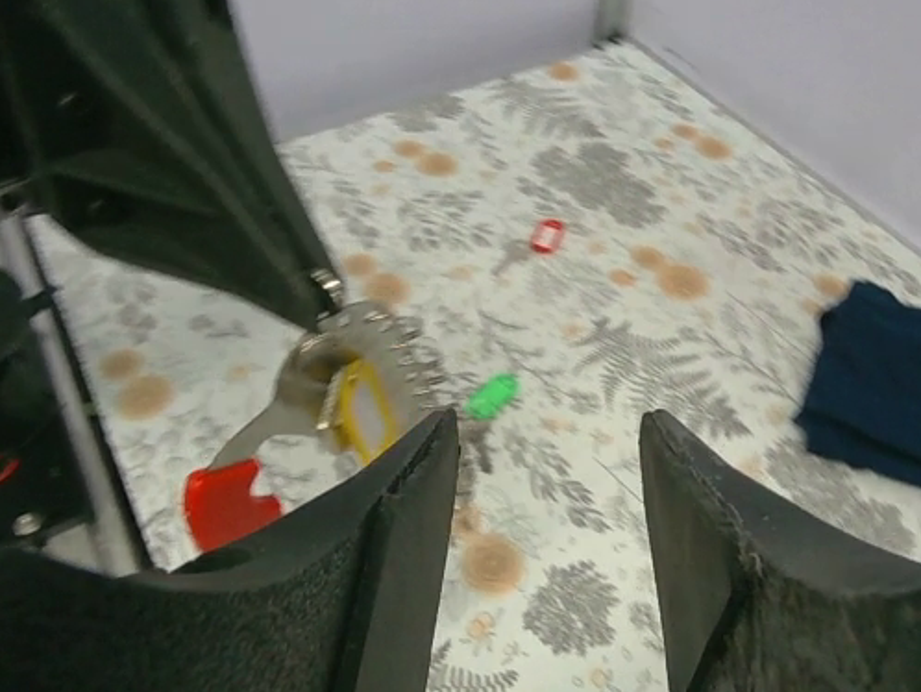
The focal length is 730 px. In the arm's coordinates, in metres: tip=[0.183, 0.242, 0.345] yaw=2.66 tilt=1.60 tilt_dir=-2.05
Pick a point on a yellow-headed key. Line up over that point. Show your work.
Yellow-headed key: pixel (357, 407)
Spot straight below the gripper: below the image
Error right in the image ≈ -0.050 m
Error up in the image ≈ 0.031 m
Image right, in the arm's axes = (cos(yaw), sin(yaw)) = (cos(2.66), sin(2.66)) = (-0.886, 0.463)
Image up, in the arm's axes = (-sin(yaw), cos(yaw)) = (-0.463, -0.886)
Move = error right × image right + error up × image up = -0.050 × (-0.886, 0.463) + 0.031 × (-0.463, -0.886) = (0.030, -0.051) m
Target = tip + move = (0.183, 0.242) + (0.030, -0.051) = (0.213, 0.191) m
Distance to move = √(0.030² + (-0.051)²) = 0.059 m
Lined up before the move (within 0.02 m)? 0.059 ≥ 0.02, so no
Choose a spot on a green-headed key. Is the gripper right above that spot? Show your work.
Green-headed key: pixel (492, 396)
Spot straight below the gripper: below the image
Error right in the image ≈ -0.026 m
Error up in the image ≈ 0.249 m
Image right, in the arm's axes = (cos(yaw), sin(yaw)) = (cos(2.66), sin(2.66)) = (-0.886, 0.463)
Image up, in the arm's axes = (-sin(yaw), cos(yaw)) = (-0.463, -0.886)
Move = error right × image right + error up × image up = -0.026 × (-0.886, 0.463) + 0.249 × (-0.463, -0.886) = (-0.092, -0.233) m
Target = tip + move = (0.183, 0.242) + (-0.092, -0.233) = (0.091, 0.009) m
Distance to move = √((-0.092)² + (-0.233)²) = 0.251 m
Lined up (within 0.02 m)? 0.251 ≥ 0.02, so no
